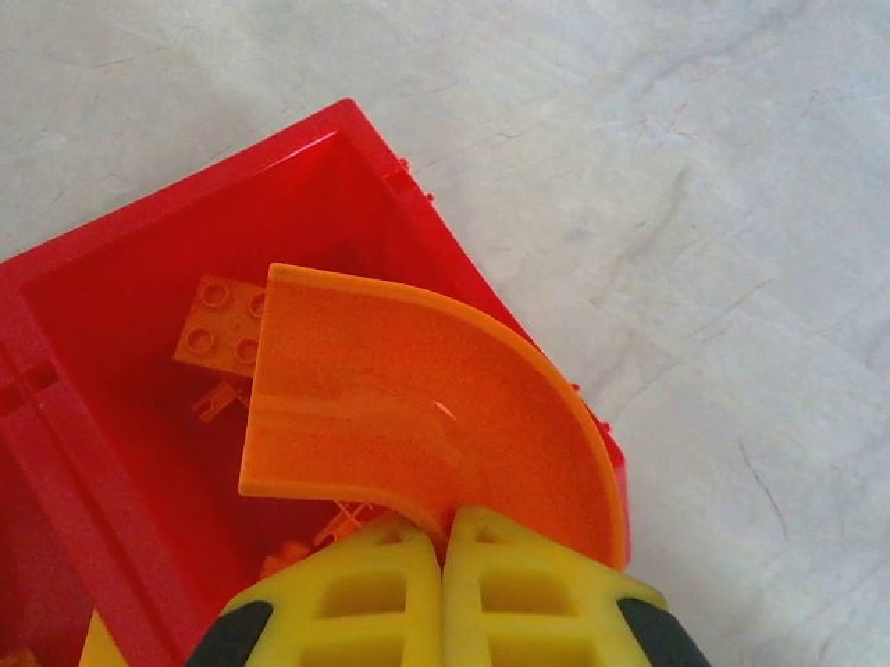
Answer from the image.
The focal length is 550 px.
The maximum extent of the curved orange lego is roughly 5.8 cm.
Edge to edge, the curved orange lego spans 3.5 cm.
